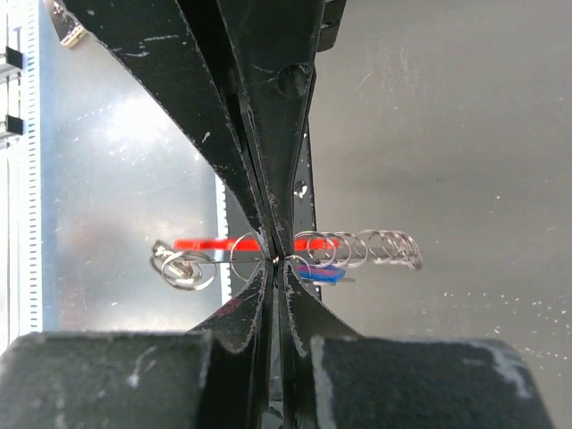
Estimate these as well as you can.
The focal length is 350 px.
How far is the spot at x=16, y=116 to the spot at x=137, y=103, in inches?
10.4 inches
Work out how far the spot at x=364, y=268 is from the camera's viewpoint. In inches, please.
15.5 inches
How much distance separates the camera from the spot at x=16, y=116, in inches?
23.7 inches
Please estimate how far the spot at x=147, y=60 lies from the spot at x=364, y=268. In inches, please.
13.9 inches
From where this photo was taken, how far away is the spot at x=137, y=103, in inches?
20.2 inches
